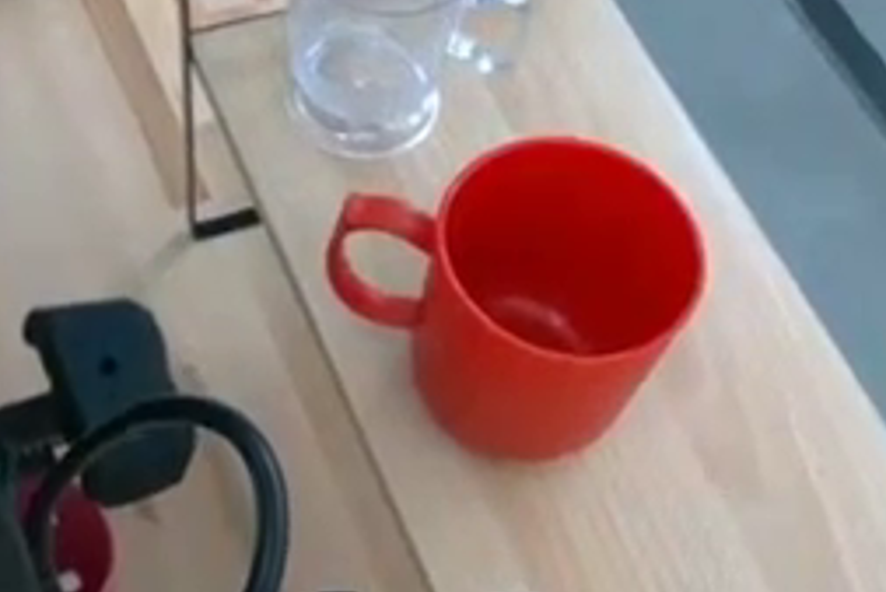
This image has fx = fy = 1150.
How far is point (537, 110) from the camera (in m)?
0.503
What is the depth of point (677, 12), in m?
1.943
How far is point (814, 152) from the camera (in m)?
1.838
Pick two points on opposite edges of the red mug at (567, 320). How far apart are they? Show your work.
Real size ≈ 9.0 cm
Edges: (456, 180), (628, 397)
Size in the image = √((628 - 456)² + (397 - 180)²) = 277 px
